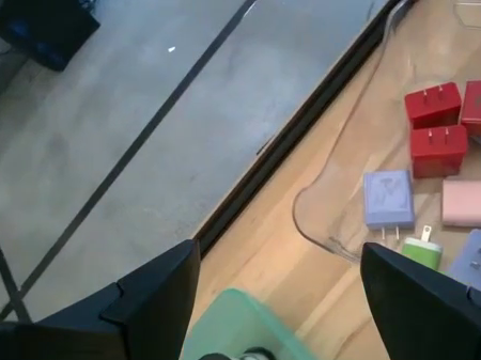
Query: In a right-to-left scan of the image, is the red plug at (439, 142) met before or after the midpoint?
Result: Before.
Query: From the wrist camera's view, if the gripper slides right, is it moving away from or toward the red plug?
Result: Toward.
